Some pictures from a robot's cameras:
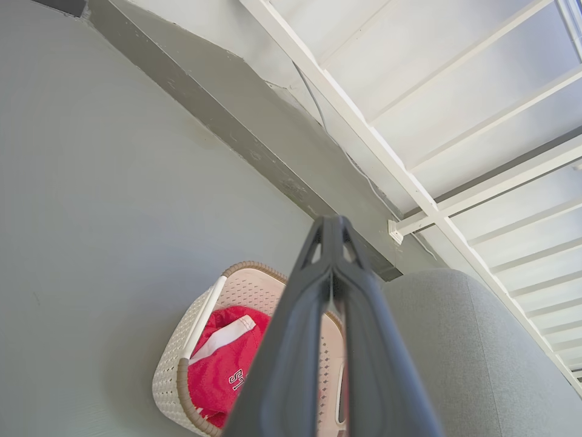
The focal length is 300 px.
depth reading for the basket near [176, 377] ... 13.3 in
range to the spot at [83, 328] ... 16.5 in
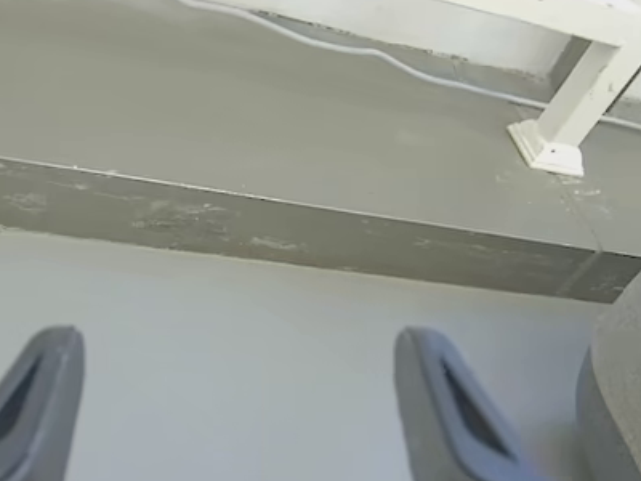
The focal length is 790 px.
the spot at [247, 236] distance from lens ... 28.4 in
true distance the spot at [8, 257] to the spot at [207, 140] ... 8.3 in
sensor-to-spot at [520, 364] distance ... 30.8 in
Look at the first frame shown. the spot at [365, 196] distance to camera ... 40.5 in
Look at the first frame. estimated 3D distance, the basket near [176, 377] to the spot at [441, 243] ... 48.5 in
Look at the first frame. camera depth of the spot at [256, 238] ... 27.4 in
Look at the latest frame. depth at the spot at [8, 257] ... 24.7 in
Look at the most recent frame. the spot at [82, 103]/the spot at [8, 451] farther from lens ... the spot at [82, 103]
